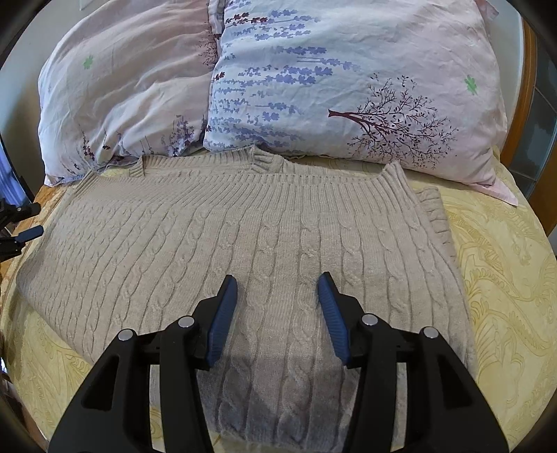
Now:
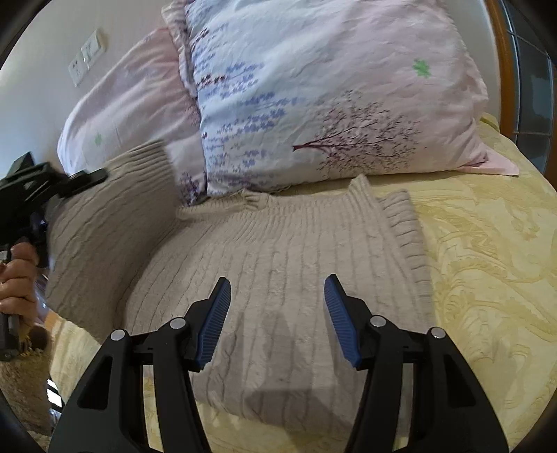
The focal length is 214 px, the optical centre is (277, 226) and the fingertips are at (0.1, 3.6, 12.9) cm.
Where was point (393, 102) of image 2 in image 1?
[441, 104]
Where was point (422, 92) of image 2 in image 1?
[466, 105]
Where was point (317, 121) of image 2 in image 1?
[365, 94]
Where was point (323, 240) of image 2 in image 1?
[361, 223]
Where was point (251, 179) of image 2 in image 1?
[267, 136]
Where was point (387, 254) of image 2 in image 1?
[432, 249]
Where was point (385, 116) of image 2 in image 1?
[431, 113]
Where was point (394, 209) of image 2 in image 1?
[430, 205]
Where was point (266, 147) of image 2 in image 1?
[298, 104]
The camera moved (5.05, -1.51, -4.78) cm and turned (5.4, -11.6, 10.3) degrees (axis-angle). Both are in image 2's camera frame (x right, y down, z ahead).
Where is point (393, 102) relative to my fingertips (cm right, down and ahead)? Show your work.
Match in image 1: (441, 104)
Lens distortion: too large to triangulate
Estimated depth ≈ 16.7 cm
Right of the camera ≈ 11.7 cm
Down from the camera ≈ -12.6 cm
Offset = (right, down, depth) - fingertips = (11.7, -12.6, 16.7) - (0.1, 3.6, 12.9) = (11.6, -16.2, 3.8) cm
Is that point where the fingertips would close? no
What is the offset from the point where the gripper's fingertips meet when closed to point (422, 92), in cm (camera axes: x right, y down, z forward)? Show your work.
Match in image 1: (466, 105)
Lens distortion: too large to triangulate
Estimated depth ≈ 15.1 cm
Right of the camera ≈ 14.9 cm
Down from the camera ≈ -13.9 cm
Offset = (right, down, depth) - fingertips = (14.9, -13.9, 15.1) - (0.1, 3.6, 12.9) = (14.8, -17.5, 2.2) cm
Is that point where the fingertips would close? no
